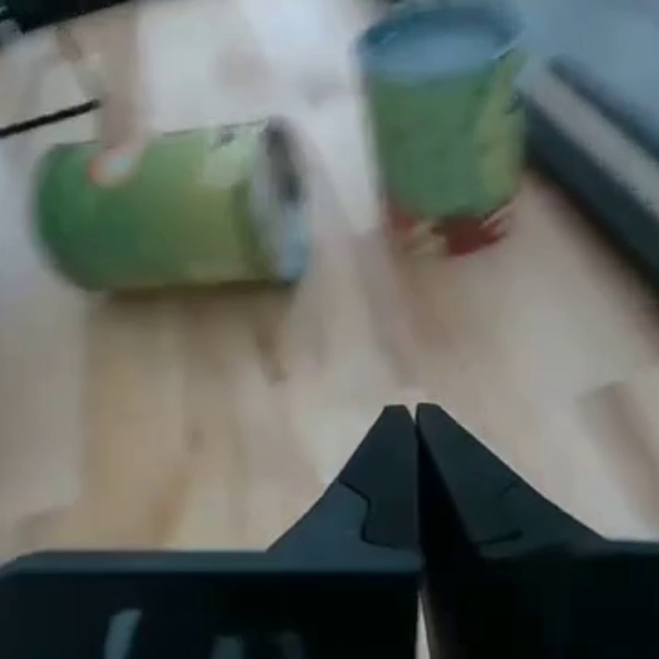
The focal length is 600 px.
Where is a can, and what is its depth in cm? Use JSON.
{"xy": [174, 211], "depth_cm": 23.2}
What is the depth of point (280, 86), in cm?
41.4
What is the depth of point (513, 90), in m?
0.225
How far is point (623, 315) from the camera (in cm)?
23.9
